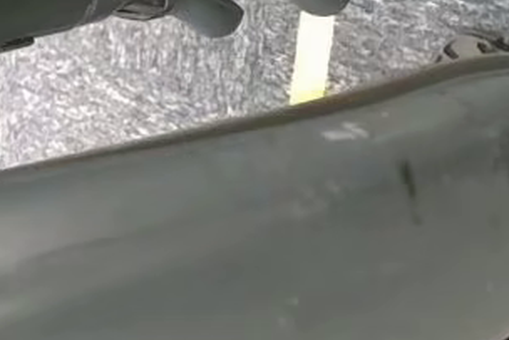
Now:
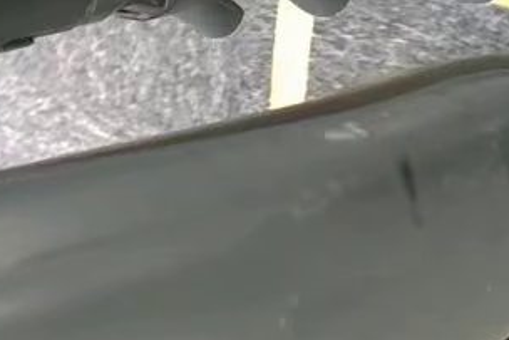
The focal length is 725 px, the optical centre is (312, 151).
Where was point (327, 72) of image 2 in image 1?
[355, 38]
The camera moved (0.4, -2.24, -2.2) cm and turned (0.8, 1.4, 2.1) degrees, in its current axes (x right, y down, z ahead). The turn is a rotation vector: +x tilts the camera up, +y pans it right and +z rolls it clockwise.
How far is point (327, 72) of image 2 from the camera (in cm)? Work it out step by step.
In image 1: (355, 38)
Lens distortion: small
Corrected for the turn = (355, 38) rotated by (-0.8, -1.4, -2.1) degrees = (333, 47)
Disparity in y = 47 − 72 = -25 px
Pixels from centre = 47 − 151 = -104 px
Depth = (focal length × move down − pixels from centre × move ahead) / disparity = (725 × (-2.24) − (-104) × (-2.2)) / (-25) = (-1624 − 228.8) / (-25) = -1852.8 / (-25) = 74.1 cm
